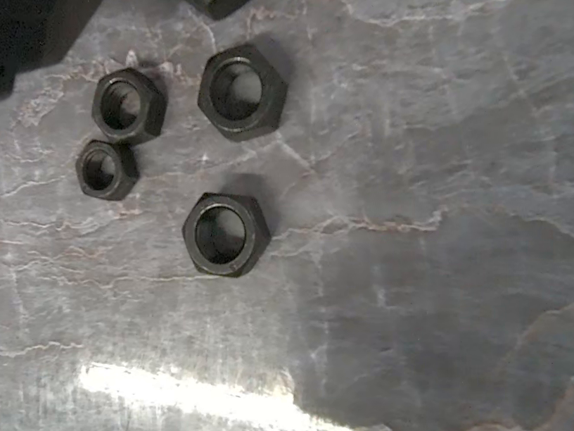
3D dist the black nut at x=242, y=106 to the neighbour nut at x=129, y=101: 0.040 metres
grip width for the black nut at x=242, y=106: 0.027 metres
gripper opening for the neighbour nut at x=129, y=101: 0.023 metres
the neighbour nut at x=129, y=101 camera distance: 0.160 metres
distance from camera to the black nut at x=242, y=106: 0.149 metres
